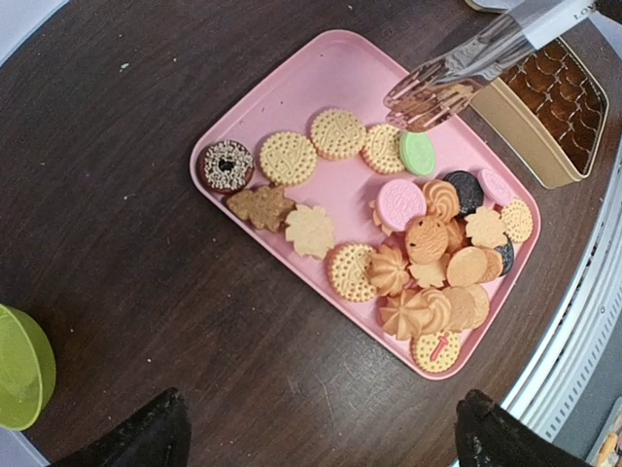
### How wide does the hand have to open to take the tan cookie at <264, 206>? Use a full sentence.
The true width of the tan cookie at <264, 206> is 3.9 centimetres.

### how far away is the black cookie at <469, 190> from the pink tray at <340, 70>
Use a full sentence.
The black cookie at <469, 190> lies at a distance from the pink tray at <340, 70> of about 16.9 centimetres.

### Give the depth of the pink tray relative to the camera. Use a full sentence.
Along the camera's viewing axis, the pink tray is 28.9 centimetres out.

